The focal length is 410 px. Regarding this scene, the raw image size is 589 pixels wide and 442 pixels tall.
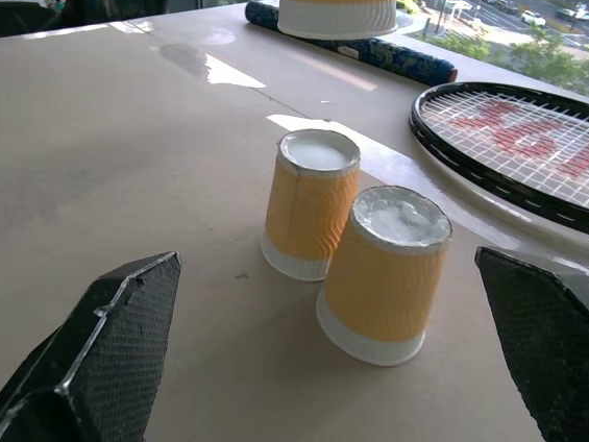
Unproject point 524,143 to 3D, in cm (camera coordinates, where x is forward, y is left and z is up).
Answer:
(41.6, -23.4, 7.9)

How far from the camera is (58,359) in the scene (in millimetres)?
60

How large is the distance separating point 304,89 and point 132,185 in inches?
10.56

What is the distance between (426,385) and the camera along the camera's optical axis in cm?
22.5

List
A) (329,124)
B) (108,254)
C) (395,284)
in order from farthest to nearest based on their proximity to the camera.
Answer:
(329,124), (108,254), (395,284)

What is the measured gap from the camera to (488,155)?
392mm

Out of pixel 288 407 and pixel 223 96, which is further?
pixel 223 96

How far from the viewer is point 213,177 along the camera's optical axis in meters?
0.365

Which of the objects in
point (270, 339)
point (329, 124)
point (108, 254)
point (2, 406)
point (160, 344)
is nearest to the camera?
point (2, 406)

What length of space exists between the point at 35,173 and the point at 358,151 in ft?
0.924

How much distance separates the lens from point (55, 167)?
14.23 inches

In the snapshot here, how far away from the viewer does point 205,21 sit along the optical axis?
72.9 cm

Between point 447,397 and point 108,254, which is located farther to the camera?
point 108,254

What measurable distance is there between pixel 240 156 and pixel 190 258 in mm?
137

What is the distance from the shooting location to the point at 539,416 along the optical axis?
0.250 ft

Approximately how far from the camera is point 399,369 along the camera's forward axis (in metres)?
0.231

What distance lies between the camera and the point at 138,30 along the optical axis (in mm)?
653

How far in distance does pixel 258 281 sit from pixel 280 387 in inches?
2.99

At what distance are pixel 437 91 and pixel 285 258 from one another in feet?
1.092

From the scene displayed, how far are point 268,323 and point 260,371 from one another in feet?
0.106

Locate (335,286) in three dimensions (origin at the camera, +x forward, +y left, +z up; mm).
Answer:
(233, -23, -37)

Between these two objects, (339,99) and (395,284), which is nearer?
(395,284)

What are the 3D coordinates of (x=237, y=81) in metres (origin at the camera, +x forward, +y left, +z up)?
(0.531, 0.074, 0.181)
